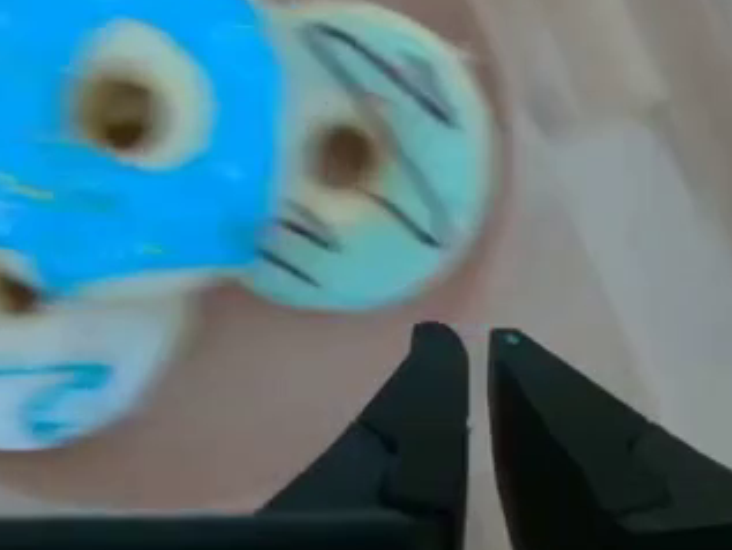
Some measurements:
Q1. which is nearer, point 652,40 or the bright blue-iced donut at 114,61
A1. bright blue-iced donut at 114,61

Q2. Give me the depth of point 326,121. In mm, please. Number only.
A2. 184

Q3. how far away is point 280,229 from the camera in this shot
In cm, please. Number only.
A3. 18.5

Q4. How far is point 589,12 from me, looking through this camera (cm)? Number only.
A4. 22.9

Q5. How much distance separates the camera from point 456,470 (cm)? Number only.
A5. 6.7

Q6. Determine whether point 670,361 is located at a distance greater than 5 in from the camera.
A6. Yep

